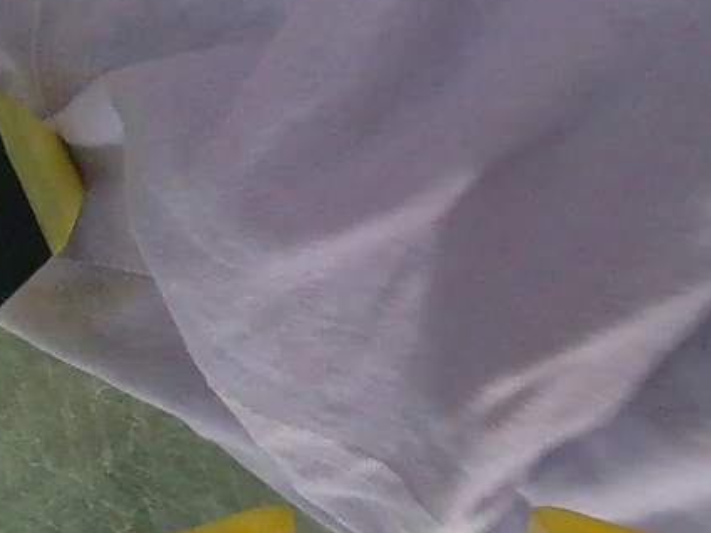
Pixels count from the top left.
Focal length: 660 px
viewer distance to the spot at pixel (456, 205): 4 inches
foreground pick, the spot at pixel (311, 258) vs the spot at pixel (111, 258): The spot at pixel (311, 258)
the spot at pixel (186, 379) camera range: 7 inches
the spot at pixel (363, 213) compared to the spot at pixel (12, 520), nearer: The spot at pixel (363, 213)
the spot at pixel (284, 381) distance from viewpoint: 5 inches
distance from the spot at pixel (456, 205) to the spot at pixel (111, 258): 4 inches
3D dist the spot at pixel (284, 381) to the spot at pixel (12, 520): 8 inches
